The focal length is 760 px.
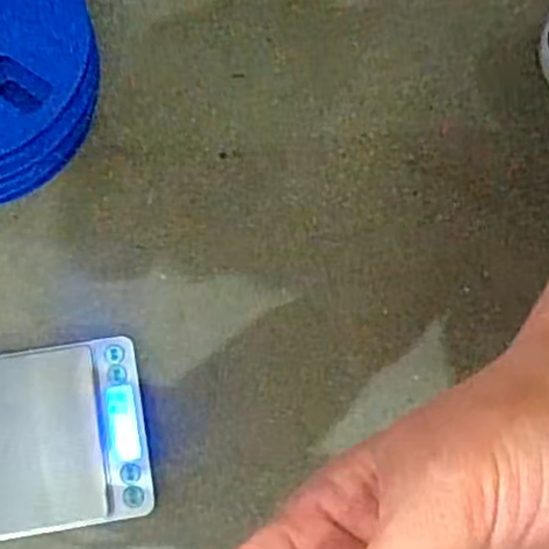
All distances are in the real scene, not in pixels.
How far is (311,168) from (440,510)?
362mm

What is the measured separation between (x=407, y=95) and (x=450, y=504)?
0.404 meters

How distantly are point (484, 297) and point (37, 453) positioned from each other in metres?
0.288

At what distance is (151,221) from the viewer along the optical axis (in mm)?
487

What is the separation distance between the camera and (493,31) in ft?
1.792

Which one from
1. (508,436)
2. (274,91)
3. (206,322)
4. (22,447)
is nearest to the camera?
(508,436)

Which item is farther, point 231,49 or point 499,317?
point 231,49

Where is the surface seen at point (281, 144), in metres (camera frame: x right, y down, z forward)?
(0.004, -0.087, 0.510)

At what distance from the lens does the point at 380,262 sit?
1.619 ft

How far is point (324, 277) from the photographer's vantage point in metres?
0.486

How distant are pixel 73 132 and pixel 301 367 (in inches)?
8.29

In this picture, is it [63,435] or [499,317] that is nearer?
[63,435]

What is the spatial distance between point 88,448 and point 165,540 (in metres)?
0.068

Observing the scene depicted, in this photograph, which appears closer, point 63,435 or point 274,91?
point 63,435

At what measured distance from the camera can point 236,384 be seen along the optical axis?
1.505 feet

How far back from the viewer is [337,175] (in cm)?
50.9

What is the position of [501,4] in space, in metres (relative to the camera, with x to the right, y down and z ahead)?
(0.160, -0.192, 0.552)

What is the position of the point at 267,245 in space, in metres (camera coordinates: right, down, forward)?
(-0.005, -0.019, 0.489)

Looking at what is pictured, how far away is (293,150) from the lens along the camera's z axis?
0.511 meters

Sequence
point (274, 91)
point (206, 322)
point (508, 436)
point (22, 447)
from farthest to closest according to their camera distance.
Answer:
1. point (274, 91)
2. point (206, 322)
3. point (22, 447)
4. point (508, 436)

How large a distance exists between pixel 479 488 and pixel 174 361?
306 millimetres

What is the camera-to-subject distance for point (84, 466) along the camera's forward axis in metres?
0.425

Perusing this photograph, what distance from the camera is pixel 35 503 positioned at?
41.4 centimetres
